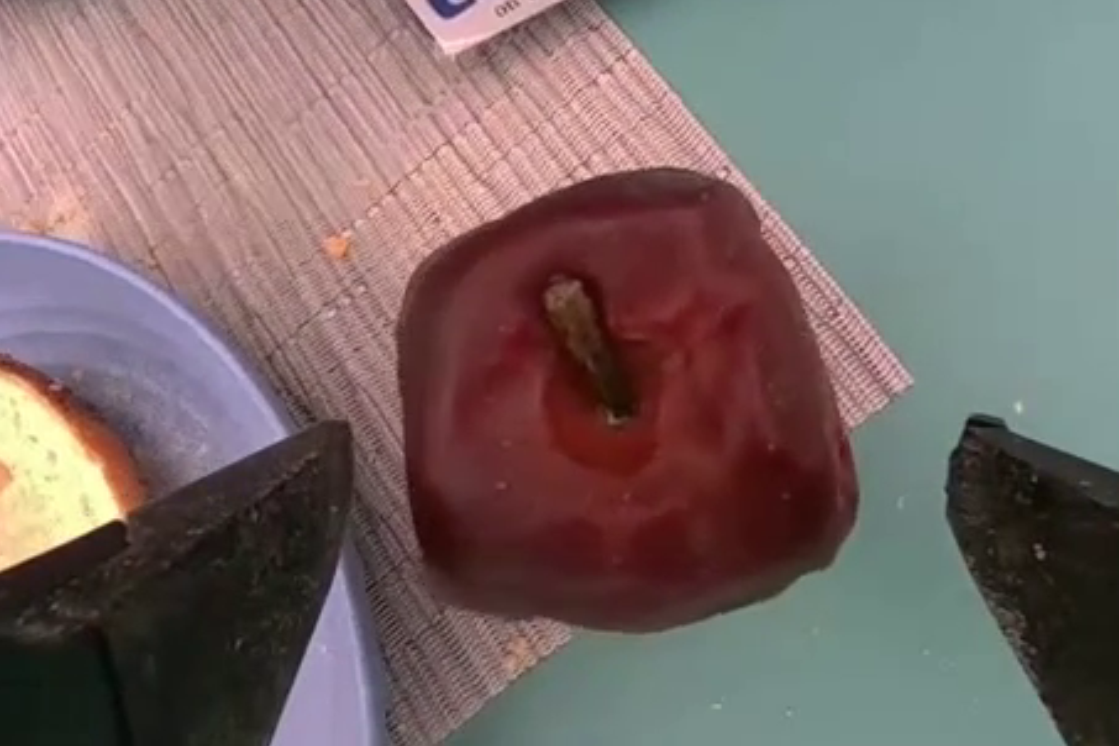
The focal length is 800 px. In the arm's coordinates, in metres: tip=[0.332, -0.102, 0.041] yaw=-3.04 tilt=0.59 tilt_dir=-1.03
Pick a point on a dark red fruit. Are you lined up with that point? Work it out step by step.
Dark red fruit: at (623, 398)
Where the gripper would land: (642, 448)
Error right in the picture ≈ 0.003 m
Error up in the picture ≈ 0.006 m
Picture right, in the arm's axes = (cos(yaw), sin(yaw)) = (cos(-3.04), sin(-3.04)) = (-0.995, -0.101)
Picture up, in the arm's axes = (-sin(yaw), cos(yaw)) = (0.101, -0.995)
Move = error right × picture right + error up × picture up = 0.003 × (-0.995, -0.101) + 0.006 × (0.101, -0.995) = (-0.002, -0.006) m
Goal = tip + move = (0.332, -0.102) + (-0.002, -0.006) = (0.330, -0.108) m
Distance to move = √((-0.002)² + (-0.006)²) = 0.006 m
Lined up (within 0.02 m)? 0.006 < 0.02, so yes
